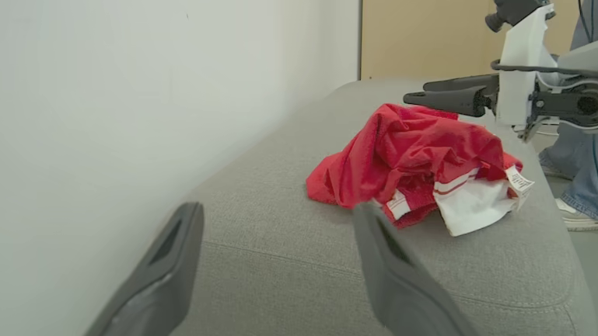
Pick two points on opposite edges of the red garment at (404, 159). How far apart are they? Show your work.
True size ≈ 14.3 cm
Edges: (379, 109), (430, 211)
Size in pixels = √((430 − 379)² + (211 − 109)²) = 114 px
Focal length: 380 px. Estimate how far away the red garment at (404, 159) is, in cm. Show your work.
Depth = focal length × true size / size in pixels = 380 × 14.3 / 114 = 47.7 cm
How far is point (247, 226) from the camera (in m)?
0.531
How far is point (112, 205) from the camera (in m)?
0.737
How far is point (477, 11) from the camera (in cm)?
172.5
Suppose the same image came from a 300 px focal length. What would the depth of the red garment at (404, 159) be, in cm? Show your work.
Depth = focal length × true size / size in pixels = 300 × 14.3 / 114 = 37.6 cm
